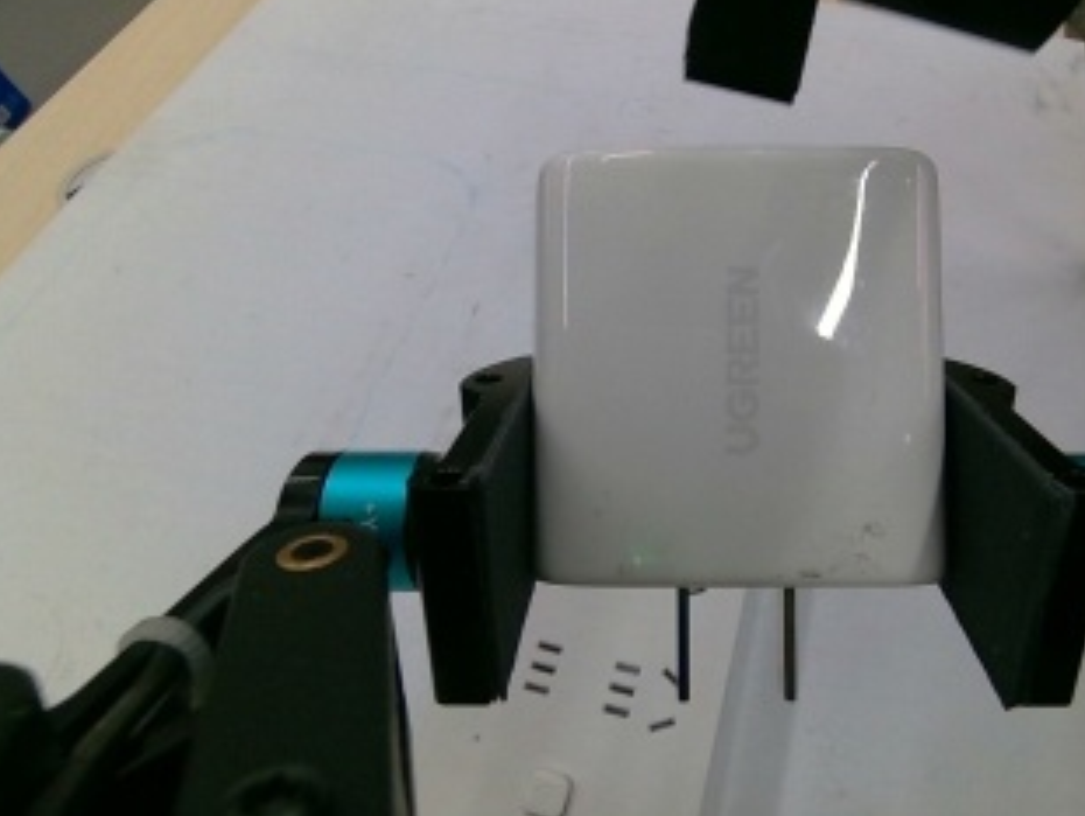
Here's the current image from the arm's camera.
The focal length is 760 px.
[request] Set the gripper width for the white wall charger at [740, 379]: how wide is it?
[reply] About 5.1 cm.
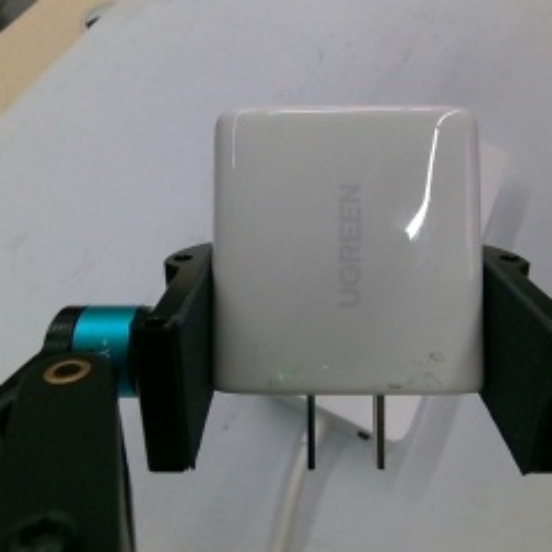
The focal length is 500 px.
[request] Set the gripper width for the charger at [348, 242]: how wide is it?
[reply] About 5.2 cm.
